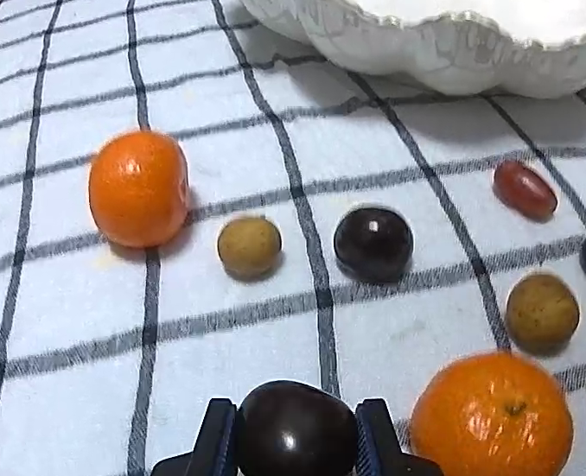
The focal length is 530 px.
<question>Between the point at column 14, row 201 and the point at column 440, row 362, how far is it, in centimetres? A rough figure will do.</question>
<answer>20 centimetres</answer>
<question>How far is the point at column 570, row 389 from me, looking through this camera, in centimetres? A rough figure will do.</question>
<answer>16 centimetres</answer>
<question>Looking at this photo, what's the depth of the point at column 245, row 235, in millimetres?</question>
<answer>187 millimetres</answer>
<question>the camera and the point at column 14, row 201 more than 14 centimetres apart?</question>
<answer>yep</answer>
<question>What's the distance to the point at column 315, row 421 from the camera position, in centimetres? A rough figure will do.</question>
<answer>11 centimetres</answer>
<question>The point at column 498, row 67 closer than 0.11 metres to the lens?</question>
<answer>nope</answer>
